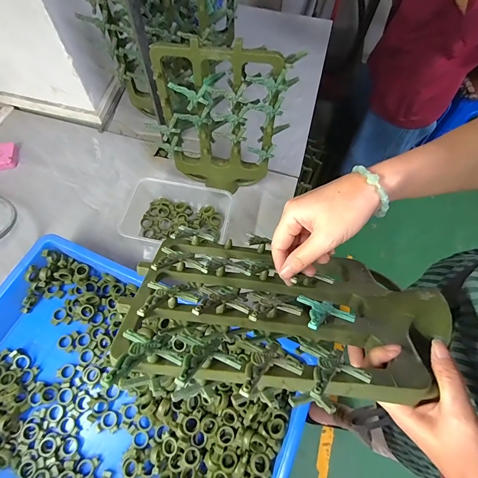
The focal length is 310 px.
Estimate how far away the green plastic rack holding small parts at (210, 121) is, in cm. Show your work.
Opposite edges: (235, 40), (235, 192)
Actual span: about 30.0 cm
Span in the image = 192 - 40 = 152 px
Depth = focal length * actual span / span in the image = 310 * 30.0 / 152 = 61.2 cm
